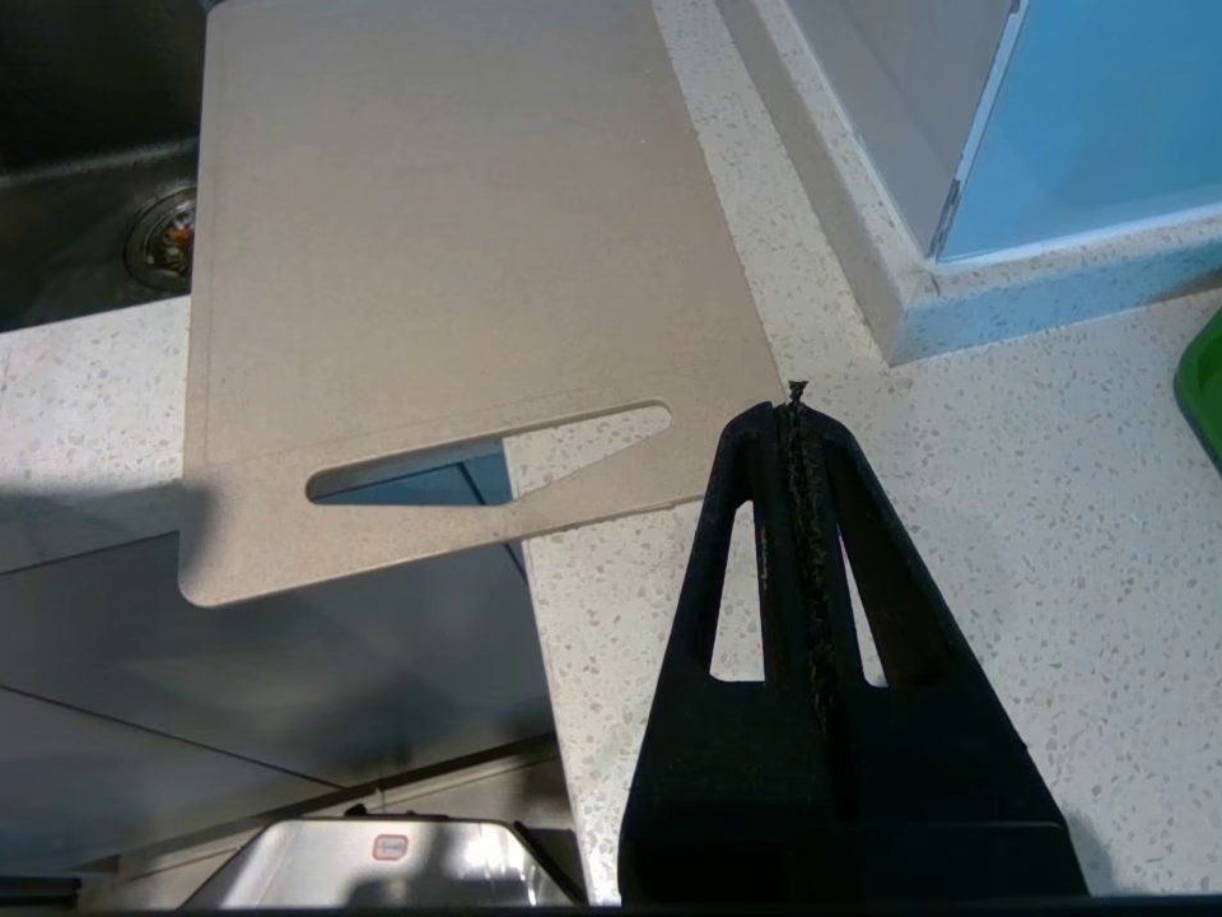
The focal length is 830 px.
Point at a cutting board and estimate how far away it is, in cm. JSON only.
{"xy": [469, 271], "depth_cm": 39.0}
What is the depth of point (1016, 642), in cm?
30.8
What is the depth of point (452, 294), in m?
0.383
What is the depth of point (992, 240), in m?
0.333
